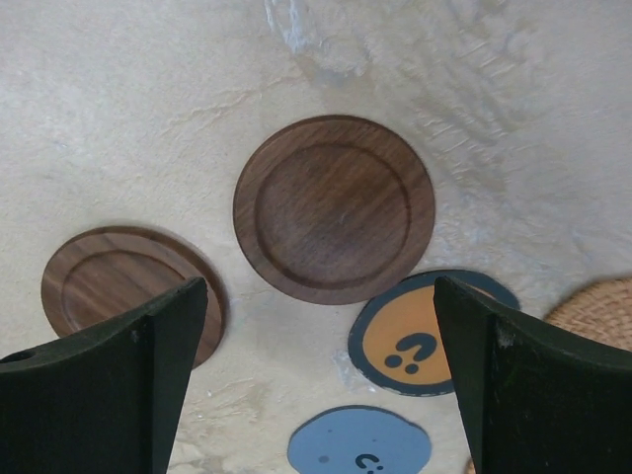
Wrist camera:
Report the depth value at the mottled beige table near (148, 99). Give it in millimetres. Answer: 156 millimetres
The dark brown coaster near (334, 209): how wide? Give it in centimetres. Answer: 9.0 centimetres
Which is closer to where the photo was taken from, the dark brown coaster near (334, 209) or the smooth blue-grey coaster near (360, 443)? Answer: the dark brown coaster
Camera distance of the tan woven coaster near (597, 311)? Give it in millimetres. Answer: 199 millimetres
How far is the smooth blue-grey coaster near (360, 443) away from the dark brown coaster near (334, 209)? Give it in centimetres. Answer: 15.8 centimetres
